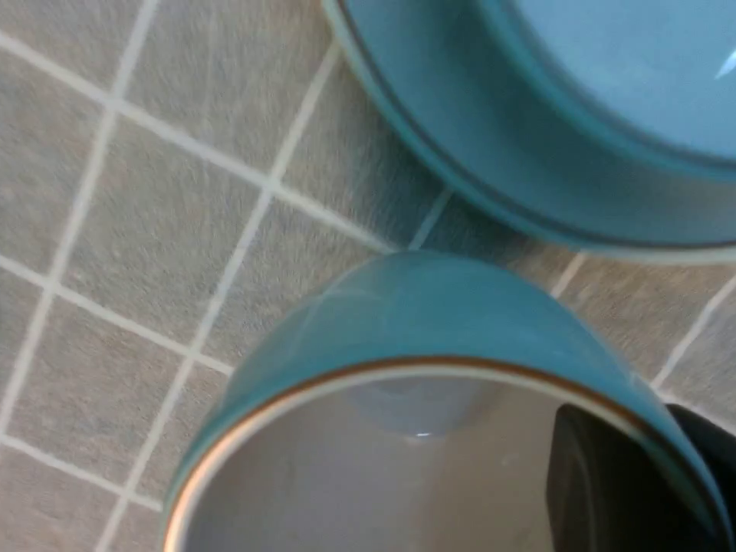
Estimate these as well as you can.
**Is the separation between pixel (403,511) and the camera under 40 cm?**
yes

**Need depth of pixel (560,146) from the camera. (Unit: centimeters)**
approximately 14.7 cm

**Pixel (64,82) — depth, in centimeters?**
approximately 15.2 cm

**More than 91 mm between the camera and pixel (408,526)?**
yes

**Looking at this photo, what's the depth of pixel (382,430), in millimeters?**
approximately 149 mm

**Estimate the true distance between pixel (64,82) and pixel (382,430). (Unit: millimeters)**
approximately 103 mm

